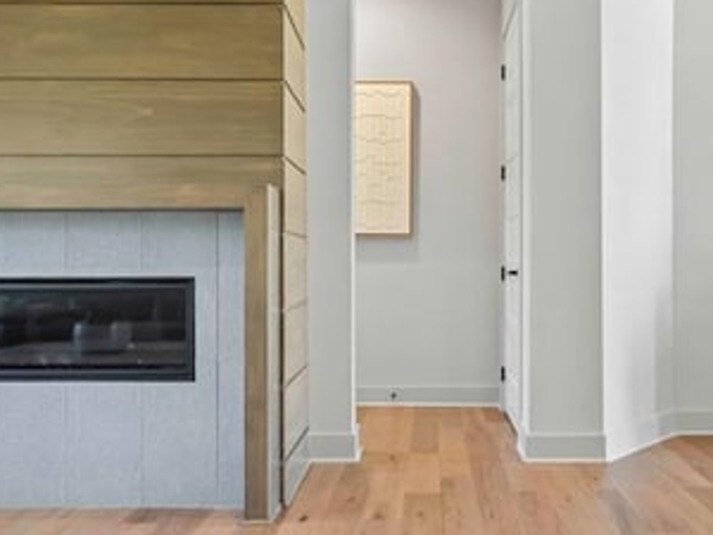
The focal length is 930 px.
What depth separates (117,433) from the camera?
132 inches

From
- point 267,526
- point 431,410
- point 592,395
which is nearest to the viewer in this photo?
point 267,526

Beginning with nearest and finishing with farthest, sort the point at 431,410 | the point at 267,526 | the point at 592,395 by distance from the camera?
1. the point at 267,526
2. the point at 592,395
3. the point at 431,410

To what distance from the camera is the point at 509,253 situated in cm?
475

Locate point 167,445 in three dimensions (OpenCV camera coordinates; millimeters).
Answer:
(-656, 627, 3336)

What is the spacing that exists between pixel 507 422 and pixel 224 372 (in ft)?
6.73

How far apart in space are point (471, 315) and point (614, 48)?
1929 mm

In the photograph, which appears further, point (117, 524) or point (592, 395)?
point (592, 395)

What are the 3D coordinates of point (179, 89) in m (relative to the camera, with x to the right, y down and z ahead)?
(-0.61, -0.62, 3.31)

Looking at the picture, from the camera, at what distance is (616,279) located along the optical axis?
13.2ft

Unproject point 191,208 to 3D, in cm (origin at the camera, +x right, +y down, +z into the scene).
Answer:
(-55, -20, 318)

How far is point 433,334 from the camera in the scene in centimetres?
544

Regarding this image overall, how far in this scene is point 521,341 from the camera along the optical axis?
427cm

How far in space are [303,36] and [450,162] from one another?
5.79 ft

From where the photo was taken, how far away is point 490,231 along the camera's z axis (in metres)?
5.43

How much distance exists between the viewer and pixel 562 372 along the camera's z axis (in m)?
3.92

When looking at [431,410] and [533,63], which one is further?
[431,410]

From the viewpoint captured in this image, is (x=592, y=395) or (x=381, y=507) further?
(x=592, y=395)

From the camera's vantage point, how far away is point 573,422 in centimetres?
392

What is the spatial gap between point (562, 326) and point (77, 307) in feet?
6.38

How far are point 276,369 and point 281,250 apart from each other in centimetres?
44

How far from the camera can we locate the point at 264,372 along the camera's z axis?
313 centimetres

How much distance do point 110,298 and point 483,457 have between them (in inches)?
67.7
